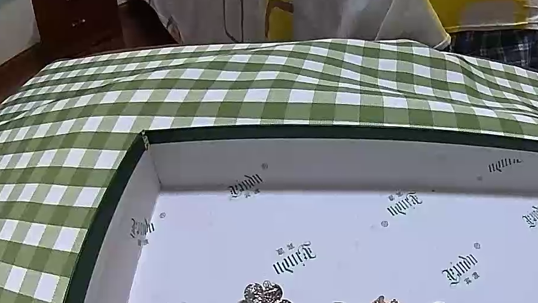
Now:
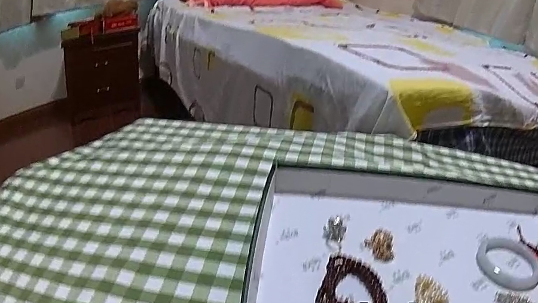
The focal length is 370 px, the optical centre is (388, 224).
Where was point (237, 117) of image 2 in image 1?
[207, 31]
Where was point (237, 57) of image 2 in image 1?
out of view
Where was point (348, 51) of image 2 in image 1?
out of view
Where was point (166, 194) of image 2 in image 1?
[8, 215]
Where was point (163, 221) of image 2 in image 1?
out of view
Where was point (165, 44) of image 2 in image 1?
out of view
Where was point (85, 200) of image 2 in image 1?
out of view
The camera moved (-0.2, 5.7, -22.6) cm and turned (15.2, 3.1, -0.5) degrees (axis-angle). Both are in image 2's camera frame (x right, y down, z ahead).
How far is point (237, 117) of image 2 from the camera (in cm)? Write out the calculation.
Same point in image 1: (207, 31)
Lens distortion: too large to triangulate
Depth ≈ 96.7 cm
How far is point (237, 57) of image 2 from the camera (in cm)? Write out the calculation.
Same point in image 1: out of view, so can't triangulate
Depth ≈ 89.1 cm
